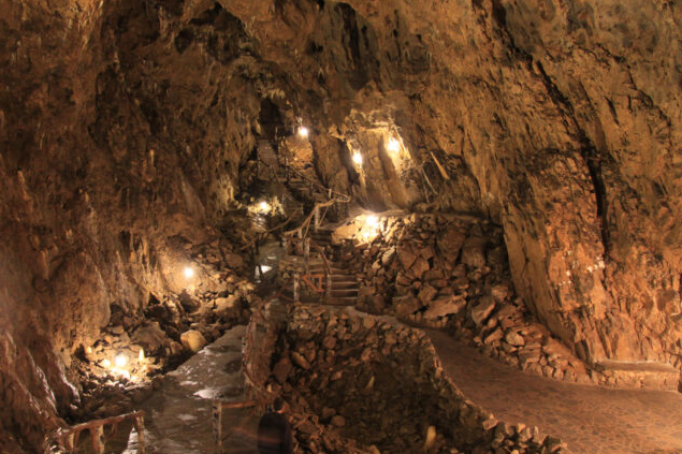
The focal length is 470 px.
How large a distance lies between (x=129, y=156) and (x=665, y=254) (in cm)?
1469

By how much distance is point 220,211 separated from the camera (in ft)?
66.2

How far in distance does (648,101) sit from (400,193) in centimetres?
962

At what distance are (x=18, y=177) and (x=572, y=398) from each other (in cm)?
1219

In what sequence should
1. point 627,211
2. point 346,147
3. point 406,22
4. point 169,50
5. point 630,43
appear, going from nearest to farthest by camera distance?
1. point 630,43
2. point 627,211
3. point 406,22
4. point 169,50
5. point 346,147

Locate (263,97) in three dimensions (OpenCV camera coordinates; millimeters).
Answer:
(-3947, -6560, 23883)

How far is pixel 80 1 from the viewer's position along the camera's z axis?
9443 millimetres

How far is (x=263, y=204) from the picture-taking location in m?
23.5

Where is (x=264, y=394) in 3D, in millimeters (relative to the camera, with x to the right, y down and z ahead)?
(-1499, 3287, 8962)

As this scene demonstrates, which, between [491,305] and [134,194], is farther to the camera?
[134,194]

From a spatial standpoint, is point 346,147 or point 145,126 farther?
point 346,147

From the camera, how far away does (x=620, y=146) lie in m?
10.3

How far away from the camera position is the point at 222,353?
12685mm

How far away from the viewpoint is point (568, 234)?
11151 mm

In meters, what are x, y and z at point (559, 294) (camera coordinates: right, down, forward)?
(5.12, 1.61, 11.09)

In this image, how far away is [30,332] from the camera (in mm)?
8971

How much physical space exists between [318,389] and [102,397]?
4930 mm

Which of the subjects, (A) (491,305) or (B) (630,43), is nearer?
(B) (630,43)

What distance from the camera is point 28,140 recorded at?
9767mm

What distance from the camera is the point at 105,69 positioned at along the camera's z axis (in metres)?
13.1

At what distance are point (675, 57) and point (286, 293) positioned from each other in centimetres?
1162

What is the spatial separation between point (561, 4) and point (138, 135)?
40.8 ft

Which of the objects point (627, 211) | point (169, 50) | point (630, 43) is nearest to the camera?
point (630, 43)
